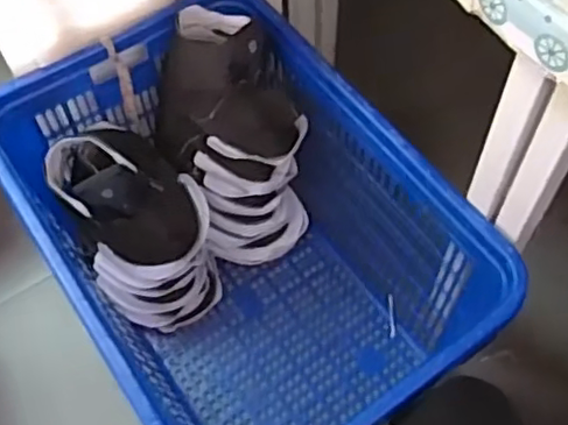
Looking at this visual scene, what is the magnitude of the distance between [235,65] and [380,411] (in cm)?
56.8

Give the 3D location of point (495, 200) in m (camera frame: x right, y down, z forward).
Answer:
(0.278, -0.015, 0.936)

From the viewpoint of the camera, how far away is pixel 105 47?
3.797ft

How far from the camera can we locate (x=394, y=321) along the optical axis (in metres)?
1.28

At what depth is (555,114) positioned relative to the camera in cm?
74.3

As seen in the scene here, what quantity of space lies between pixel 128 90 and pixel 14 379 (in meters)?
0.53

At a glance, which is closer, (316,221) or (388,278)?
(388,278)

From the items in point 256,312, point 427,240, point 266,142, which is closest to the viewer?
point 427,240

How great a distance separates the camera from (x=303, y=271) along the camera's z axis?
53.66 inches

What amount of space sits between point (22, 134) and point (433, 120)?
88.7 centimetres

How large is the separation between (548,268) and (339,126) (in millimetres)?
530

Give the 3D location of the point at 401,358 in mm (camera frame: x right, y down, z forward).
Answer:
(207, 256, 1256)

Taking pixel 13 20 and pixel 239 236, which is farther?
pixel 239 236

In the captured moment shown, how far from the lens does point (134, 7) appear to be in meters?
1.17

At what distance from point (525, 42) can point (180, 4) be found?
664mm

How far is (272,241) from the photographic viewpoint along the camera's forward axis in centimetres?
135.3

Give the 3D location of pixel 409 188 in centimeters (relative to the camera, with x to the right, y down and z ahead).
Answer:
(18.5, -3.6, 104.4)

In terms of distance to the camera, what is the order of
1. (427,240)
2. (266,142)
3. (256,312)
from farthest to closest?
(256,312) > (266,142) > (427,240)

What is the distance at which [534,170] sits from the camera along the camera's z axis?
2.732ft

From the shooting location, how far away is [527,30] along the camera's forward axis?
0.68 m

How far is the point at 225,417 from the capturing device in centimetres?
121.7

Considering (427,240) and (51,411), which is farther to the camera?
(51,411)

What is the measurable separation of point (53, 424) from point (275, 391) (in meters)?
0.38
